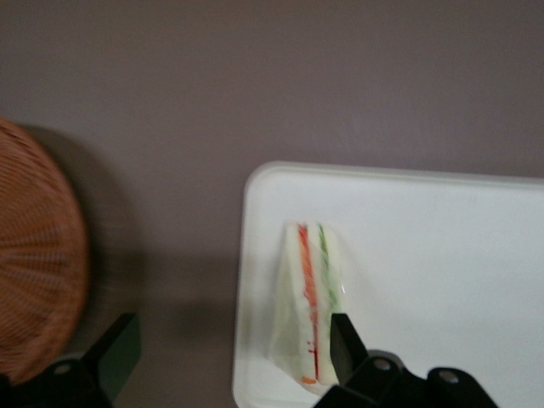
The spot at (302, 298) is 46 millimetres above the table.
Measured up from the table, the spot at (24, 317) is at 19 millimetres.
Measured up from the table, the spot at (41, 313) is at 21 millimetres.
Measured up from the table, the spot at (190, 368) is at 0 millimetres.
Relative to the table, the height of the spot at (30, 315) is 20 millimetres.
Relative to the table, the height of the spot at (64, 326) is 51 millimetres.
